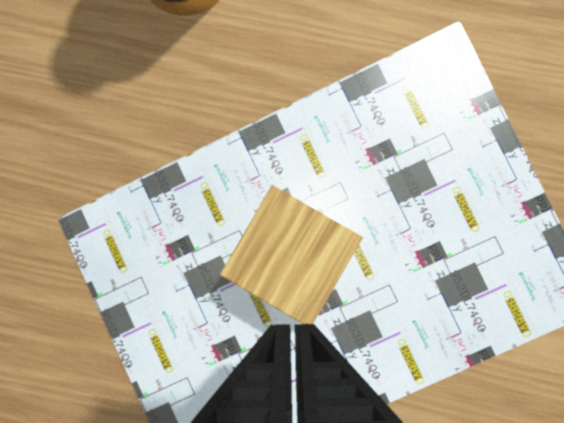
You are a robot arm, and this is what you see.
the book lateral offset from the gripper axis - Right 3.8 centimetres
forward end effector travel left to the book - 9.7 centimetres
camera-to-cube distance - 17.5 centimetres
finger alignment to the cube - Left 0.0 centimetres; up 1.1 centimetres
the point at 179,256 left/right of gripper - Left
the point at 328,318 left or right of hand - Right
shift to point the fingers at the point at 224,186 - Left 3.1 centimetres; up 3.1 centimetres
